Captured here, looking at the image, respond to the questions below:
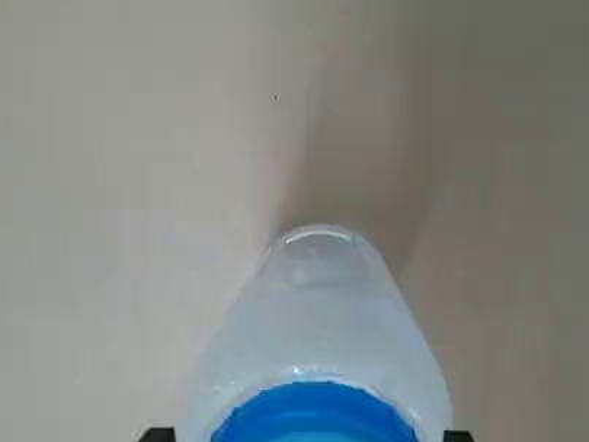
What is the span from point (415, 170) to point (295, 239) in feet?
0.288

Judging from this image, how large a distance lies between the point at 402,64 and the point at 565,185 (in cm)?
13.1

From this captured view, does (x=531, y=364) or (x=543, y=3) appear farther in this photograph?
(x=531, y=364)

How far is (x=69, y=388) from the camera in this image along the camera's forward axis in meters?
0.382

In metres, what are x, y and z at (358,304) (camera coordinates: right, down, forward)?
(0.023, 0.029, 0.196)

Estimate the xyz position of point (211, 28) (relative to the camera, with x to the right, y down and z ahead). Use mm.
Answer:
(-49, -116, 355)

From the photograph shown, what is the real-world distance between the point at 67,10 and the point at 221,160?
0.412 feet

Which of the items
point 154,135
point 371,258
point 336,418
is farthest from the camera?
point 154,135

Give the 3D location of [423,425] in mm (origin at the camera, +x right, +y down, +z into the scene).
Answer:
(35, 55, 145)

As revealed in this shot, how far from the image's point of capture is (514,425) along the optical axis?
372 mm

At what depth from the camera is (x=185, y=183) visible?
14.39 inches

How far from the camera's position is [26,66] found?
0.362m

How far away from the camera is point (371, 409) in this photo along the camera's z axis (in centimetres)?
13.2

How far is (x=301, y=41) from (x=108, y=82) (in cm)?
12.1

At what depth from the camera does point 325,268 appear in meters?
0.259

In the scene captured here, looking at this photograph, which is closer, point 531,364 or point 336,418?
point 336,418

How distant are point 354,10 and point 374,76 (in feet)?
0.132

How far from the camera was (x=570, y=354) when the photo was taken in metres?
0.366

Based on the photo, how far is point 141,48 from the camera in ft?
1.175

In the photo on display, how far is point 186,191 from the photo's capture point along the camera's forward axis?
36.6cm

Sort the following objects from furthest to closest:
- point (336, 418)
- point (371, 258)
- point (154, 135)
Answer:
point (154, 135) → point (371, 258) → point (336, 418)

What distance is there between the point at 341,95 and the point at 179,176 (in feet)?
0.371
